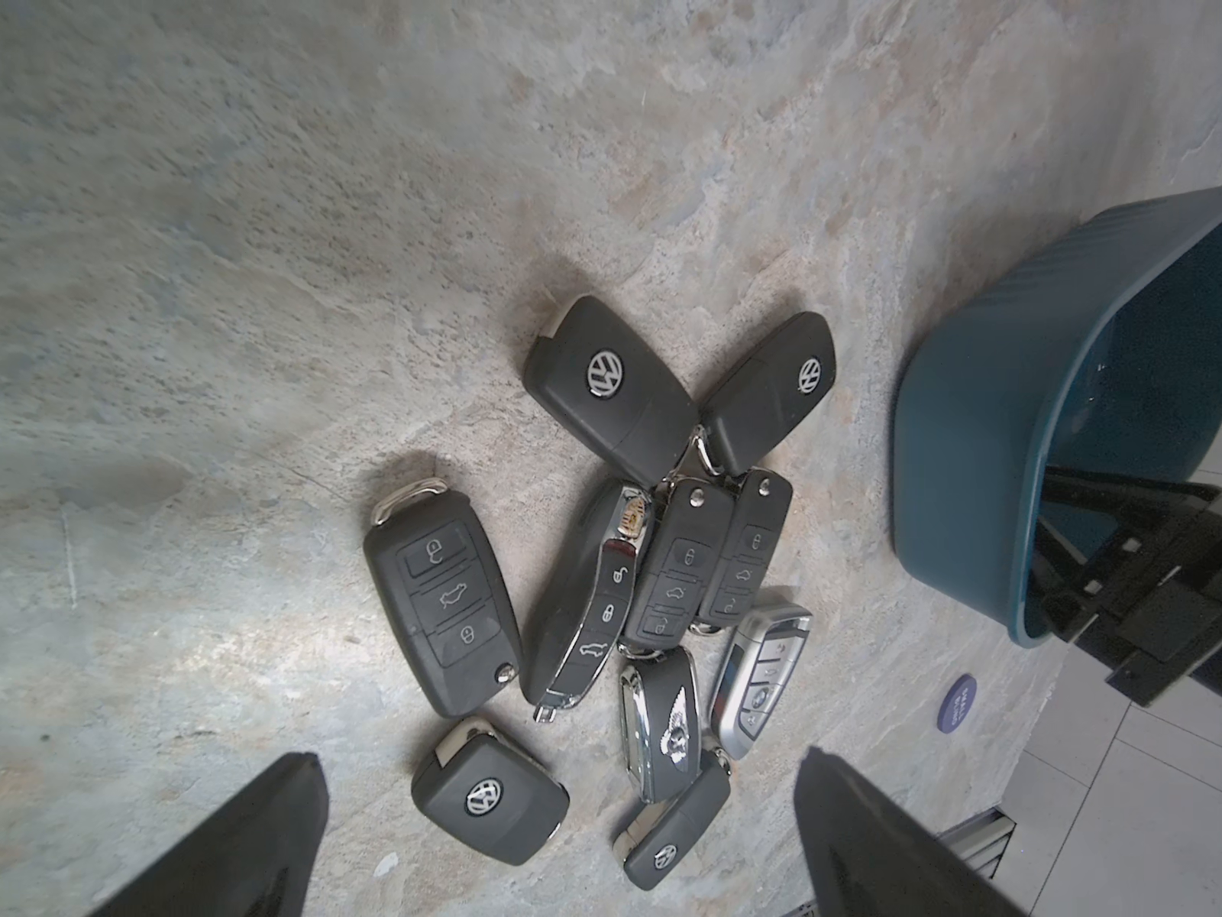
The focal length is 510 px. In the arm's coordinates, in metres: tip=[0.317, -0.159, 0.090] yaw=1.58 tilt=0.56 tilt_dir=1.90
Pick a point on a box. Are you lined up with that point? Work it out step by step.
Box: pixel (958, 445)
Spot straight below the gripper: (452, 613)
Offset right in the image ≈ 0.222 m
Offset up in the image ≈ 0.023 m
Image right, in the arm's axes = (cos(yaw), sin(yaw)) = (cos(1.58), sin(1.58)) = (-0.009, 1.000)
Image up, in the arm's axes = (-sin(yaw), cos(yaw)) = (-1.000, -0.009)
Move = offset right × image right + offset up × image up = 0.222 × (-0.009, 1.000) + 0.023 × (-1.000, -0.009) = (-0.025, 0.222) m
Goal = tip + move = (0.317, -0.159) + (-0.025, 0.222) = (0.292, 0.063) m
Length of the move = √((-0.025)² + 0.222²) = 0.223 m
Lined up (within 0.02 m)? 0.223 ≥ 0.02, so no
